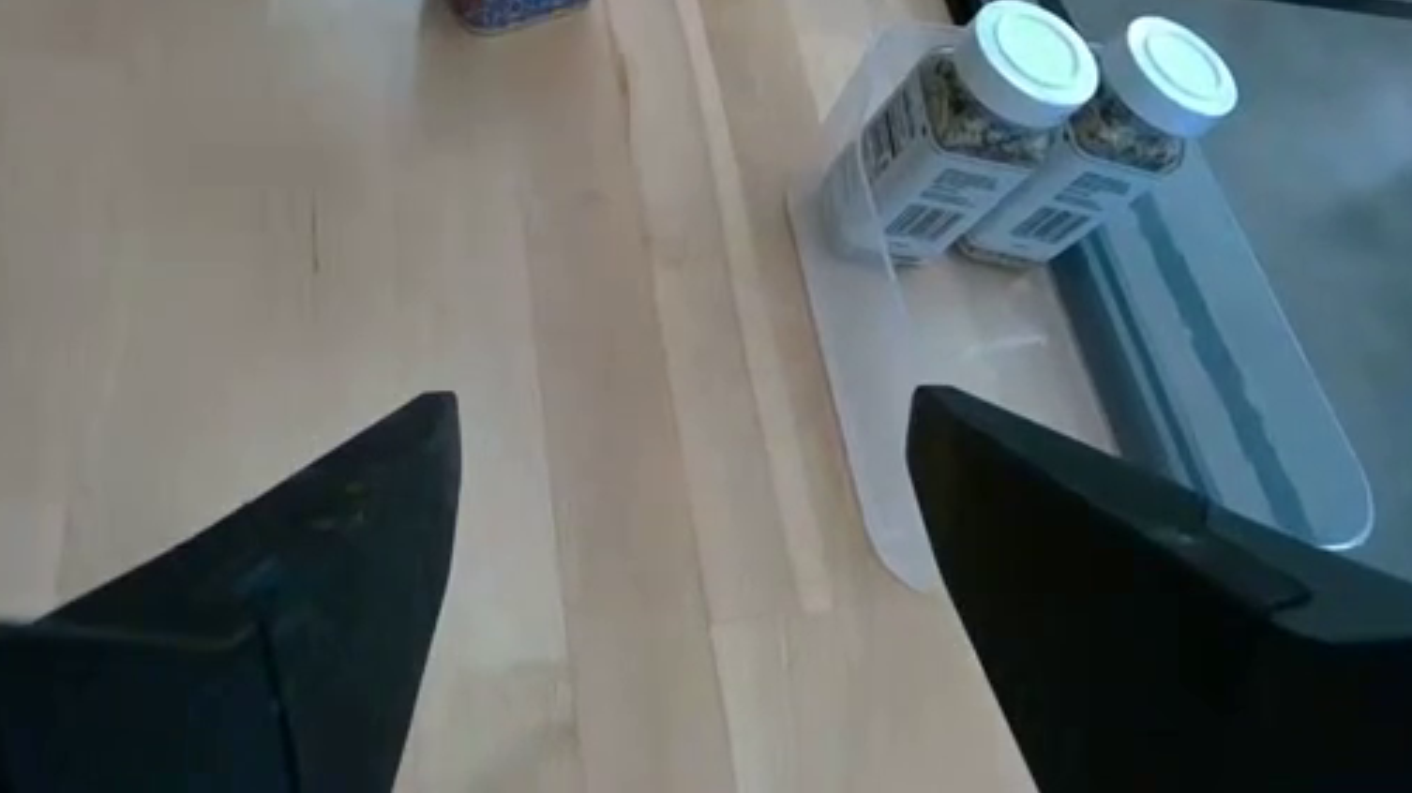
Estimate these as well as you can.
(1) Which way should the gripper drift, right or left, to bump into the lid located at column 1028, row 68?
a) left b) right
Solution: b) right
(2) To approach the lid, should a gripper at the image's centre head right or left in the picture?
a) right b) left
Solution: a) right
